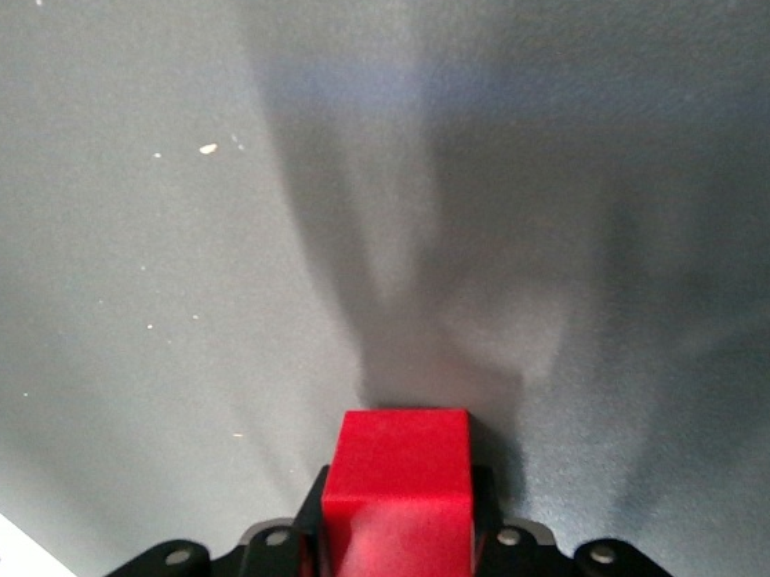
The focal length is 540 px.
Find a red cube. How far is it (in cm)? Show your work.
Location: (396, 499)
Endpoints: (323, 505), (472, 505)
Span in pixels = 472 - 323 = 149 px
Actual span ≈ 3.5 cm
Distance = focal length · actual span / span in pixels = 540 · 3.5 / 149 = 12.7 cm
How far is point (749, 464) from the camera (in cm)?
13.3
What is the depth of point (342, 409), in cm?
17.0
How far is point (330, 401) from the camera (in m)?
0.169
